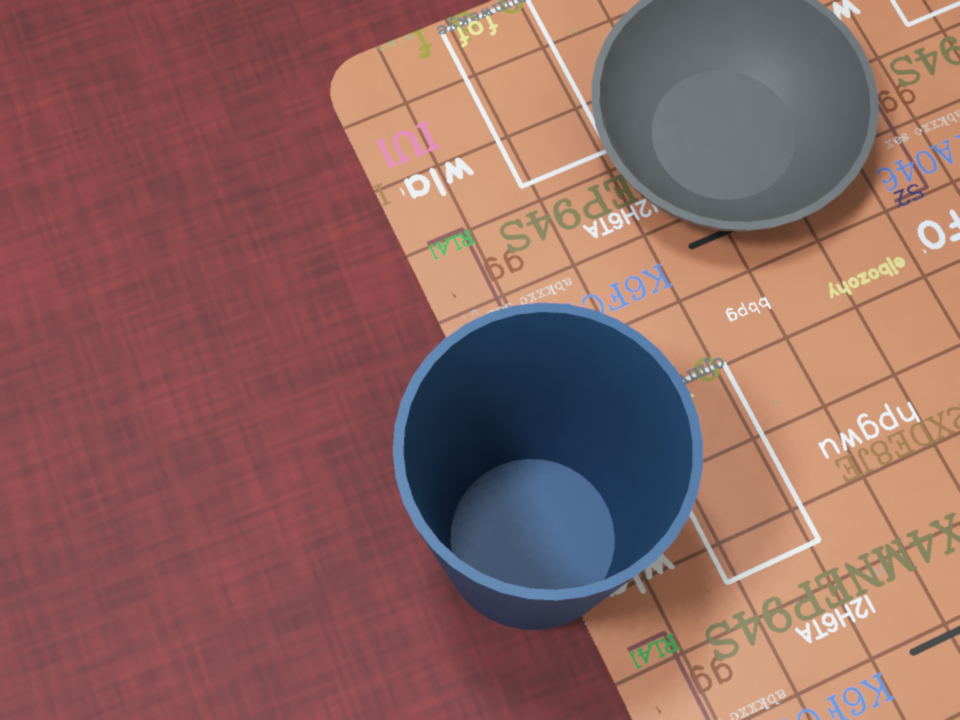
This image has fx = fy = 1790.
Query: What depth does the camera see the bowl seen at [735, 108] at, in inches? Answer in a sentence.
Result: Seen from the camera, the bowl seen at [735, 108] lies at a depth of 26.5 in.
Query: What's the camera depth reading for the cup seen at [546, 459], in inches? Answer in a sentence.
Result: The image puts the cup seen at [546, 459] at a depth of 24.6 in.
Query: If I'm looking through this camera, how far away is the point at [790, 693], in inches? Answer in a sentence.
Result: The distance between the lens and the point at [790, 693] is 23.7 in.
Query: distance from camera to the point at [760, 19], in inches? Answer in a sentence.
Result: From the viewpoint of this photo, the point at [760, 19] is 26.3 in away.
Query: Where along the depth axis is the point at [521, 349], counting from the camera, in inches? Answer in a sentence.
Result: The estimated depth of the point at [521, 349] from the camera is 21.6 in.
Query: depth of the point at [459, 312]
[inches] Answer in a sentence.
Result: From the look of it, the point at [459, 312] is 25.5 in from the camera.
